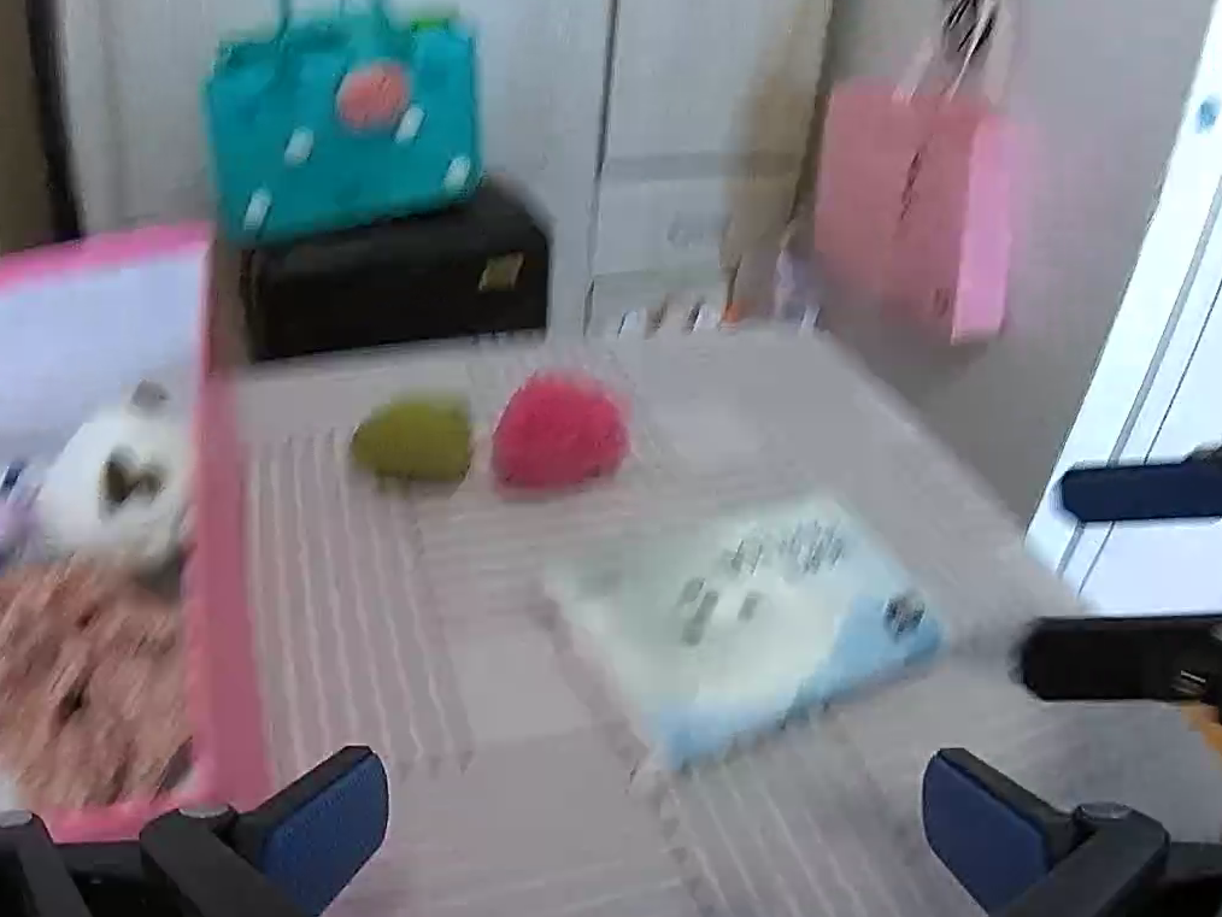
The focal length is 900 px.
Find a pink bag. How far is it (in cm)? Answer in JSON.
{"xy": [918, 192], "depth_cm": 96.9}
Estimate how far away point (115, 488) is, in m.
0.268
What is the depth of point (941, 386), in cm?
110.8
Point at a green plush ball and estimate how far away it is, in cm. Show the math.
Position in the image: (416, 438)
Opposite edges: (350, 441), (471, 438)
Span in the image = √((471 - 350)² + (441 - 438)²) = 121 px
Actual span ≈ 5.3 cm
Distance from the camera = focal length · actual span / span in the image = 900 · 5.3 / 121 = 39.4 cm
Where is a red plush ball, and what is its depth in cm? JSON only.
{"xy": [559, 434], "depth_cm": 38.6}
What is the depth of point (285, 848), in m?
0.102
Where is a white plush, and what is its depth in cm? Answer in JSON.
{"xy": [118, 486], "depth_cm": 26.8}
